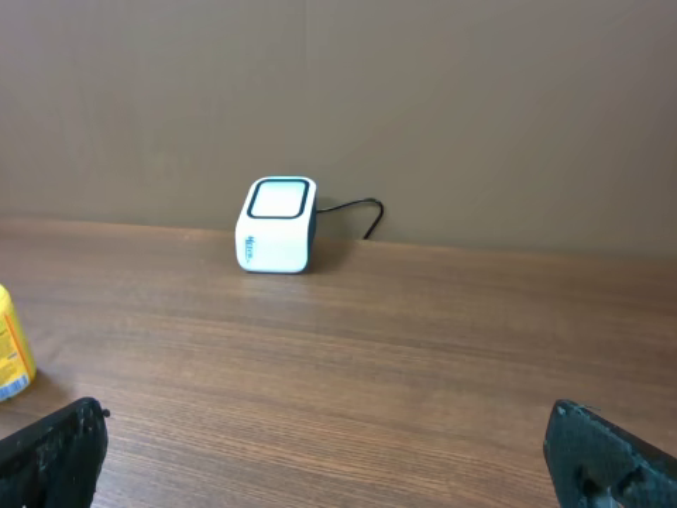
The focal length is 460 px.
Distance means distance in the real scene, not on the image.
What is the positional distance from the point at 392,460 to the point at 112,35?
644mm

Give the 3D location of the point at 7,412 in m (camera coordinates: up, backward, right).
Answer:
(-0.126, -0.354, -0.263)

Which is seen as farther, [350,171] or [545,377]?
[350,171]

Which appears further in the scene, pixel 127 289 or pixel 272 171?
pixel 272 171

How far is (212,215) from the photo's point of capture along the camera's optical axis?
2.321ft

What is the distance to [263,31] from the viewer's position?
22.69 inches

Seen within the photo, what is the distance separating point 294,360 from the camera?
40.5cm

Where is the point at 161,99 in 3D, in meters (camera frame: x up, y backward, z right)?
(0.221, -0.645, -0.254)

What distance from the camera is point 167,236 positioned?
67.7cm

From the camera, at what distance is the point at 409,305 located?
0.48 meters

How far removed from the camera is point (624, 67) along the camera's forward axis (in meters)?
0.51

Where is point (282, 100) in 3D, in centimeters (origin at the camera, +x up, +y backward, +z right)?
(20.5, -60.9, -7.5)

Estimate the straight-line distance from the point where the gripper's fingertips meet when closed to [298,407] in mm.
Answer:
273

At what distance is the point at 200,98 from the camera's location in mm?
631

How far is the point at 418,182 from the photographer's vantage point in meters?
0.62

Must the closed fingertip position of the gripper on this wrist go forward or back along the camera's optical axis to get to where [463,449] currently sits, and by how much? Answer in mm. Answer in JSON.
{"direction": "forward", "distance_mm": 220}

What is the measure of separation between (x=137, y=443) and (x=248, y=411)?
8.1 cm

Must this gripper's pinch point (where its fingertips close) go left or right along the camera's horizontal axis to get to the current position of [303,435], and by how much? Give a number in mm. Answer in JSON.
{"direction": "left", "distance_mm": 22}

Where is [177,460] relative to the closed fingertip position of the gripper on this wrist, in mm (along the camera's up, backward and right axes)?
(-106, -213, -107)

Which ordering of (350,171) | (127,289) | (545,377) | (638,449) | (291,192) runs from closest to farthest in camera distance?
(638,449)
(545,377)
(127,289)
(291,192)
(350,171)

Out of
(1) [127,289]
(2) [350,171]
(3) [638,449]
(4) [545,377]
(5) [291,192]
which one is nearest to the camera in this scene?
(3) [638,449]

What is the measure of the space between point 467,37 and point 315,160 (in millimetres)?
241

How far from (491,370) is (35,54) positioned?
0.75 m

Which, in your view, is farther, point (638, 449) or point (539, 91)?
point (539, 91)

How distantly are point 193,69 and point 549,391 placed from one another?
57.1 centimetres

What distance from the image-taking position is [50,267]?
0.59 m

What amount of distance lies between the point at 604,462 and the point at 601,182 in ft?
1.89
